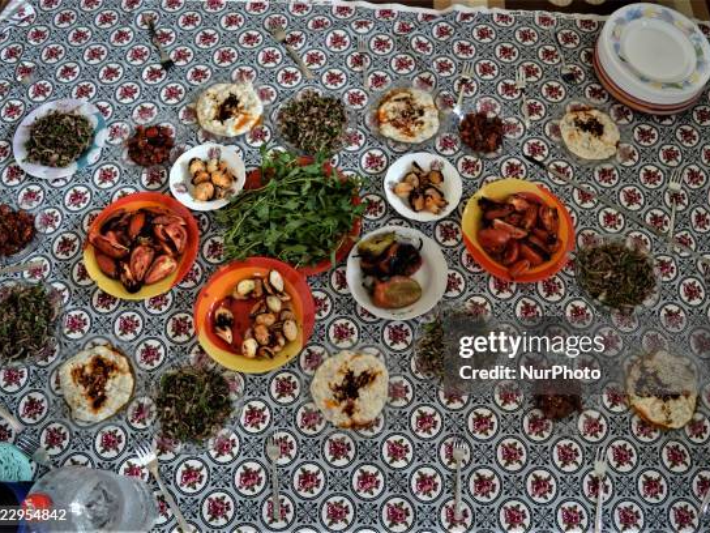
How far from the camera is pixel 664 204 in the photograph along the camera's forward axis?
1.90 meters

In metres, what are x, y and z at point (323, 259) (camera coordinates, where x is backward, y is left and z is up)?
(-1.75, 0.09, 0.02)

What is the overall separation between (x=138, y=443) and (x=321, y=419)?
0.46 meters

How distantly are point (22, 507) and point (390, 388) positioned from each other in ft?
2.88

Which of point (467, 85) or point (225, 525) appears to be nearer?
point (225, 525)

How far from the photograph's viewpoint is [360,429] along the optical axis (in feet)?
5.39

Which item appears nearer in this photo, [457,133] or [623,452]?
[623,452]

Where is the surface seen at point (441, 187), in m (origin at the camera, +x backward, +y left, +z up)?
(-1.84, -0.25, 0.23)

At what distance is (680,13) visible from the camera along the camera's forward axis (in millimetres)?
2118

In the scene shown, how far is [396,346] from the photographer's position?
5.69 feet

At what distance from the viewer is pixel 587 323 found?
69.2 inches

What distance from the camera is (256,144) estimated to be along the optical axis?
198 cm

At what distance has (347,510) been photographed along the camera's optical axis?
1571 millimetres

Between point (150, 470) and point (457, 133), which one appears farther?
point (457, 133)

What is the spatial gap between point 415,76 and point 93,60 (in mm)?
1059

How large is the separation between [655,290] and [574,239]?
0.27 meters

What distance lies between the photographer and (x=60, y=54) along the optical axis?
212cm

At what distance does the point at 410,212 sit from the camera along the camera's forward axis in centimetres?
182

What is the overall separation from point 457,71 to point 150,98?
1.00 m

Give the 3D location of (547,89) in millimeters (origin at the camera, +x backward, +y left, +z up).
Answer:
(-2070, -630, 579)

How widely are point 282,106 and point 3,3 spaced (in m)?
1.11
